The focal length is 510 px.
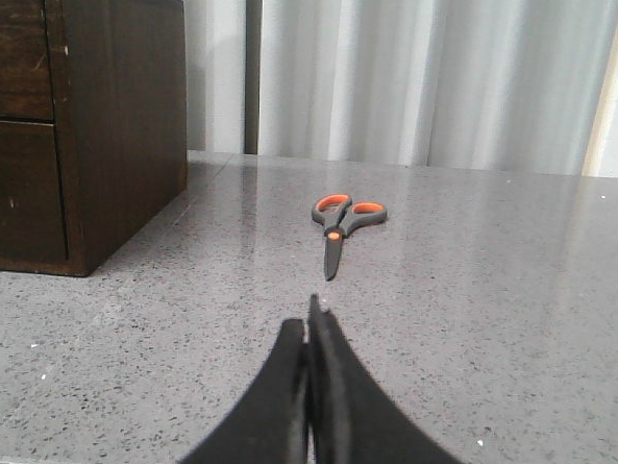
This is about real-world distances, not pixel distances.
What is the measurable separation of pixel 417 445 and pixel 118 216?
397 mm

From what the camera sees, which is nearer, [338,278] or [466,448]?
[466,448]

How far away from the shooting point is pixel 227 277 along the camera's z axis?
397 mm

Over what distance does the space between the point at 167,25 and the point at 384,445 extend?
19.87 inches

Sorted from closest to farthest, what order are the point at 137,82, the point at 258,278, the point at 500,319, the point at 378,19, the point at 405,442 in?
the point at 405,442 → the point at 500,319 → the point at 258,278 → the point at 137,82 → the point at 378,19

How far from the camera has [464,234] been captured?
52.6 cm

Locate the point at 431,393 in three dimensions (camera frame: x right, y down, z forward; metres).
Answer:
(0.067, 0.088, 0.284)

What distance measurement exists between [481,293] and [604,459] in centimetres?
16.4

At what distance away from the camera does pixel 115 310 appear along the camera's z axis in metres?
0.341

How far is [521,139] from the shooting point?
2.606 feet

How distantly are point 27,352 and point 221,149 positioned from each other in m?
0.550

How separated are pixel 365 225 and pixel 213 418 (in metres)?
0.309

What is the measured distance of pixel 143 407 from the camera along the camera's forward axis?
0.851ft

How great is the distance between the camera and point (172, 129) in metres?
0.538

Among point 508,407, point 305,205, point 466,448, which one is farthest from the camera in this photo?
point 305,205

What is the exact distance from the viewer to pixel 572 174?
2.642 feet

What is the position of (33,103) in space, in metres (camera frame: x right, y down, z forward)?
(-0.178, -0.083, 0.331)

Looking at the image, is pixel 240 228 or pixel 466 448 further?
pixel 240 228

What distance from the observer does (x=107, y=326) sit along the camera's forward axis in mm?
322

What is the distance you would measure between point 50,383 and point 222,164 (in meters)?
0.496

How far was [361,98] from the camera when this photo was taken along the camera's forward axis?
77.4 cm

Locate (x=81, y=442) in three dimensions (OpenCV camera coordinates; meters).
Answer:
(-0.102, 0.095, 0.235)

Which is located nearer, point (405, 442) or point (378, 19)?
point (405, 442)
